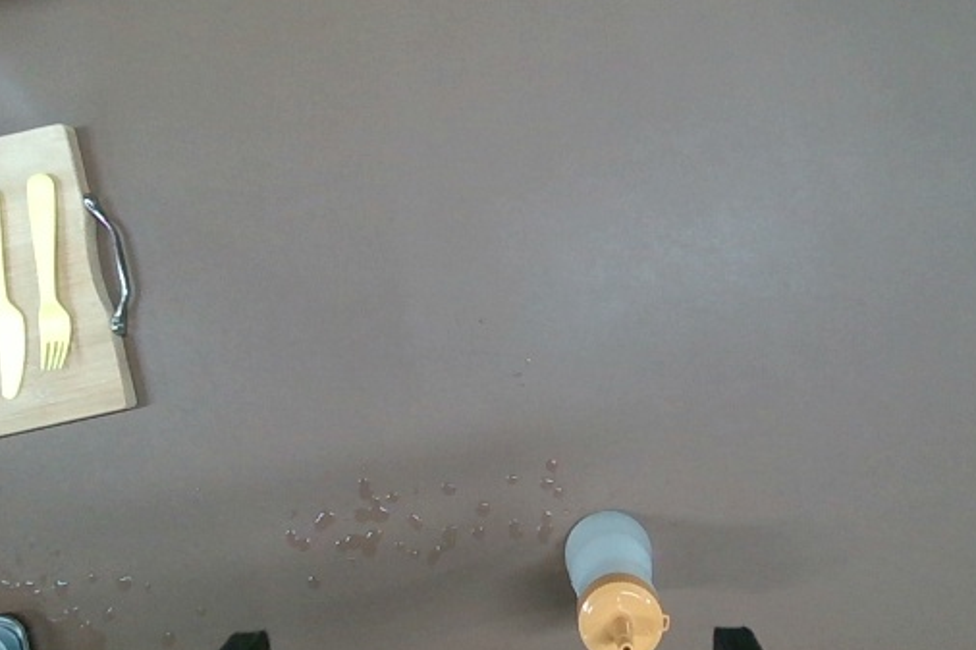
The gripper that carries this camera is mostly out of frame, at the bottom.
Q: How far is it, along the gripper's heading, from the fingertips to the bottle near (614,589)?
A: ~28.9 centimetres
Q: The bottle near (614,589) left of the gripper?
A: no
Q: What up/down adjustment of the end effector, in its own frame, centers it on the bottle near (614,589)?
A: down by 11.2 centimetres
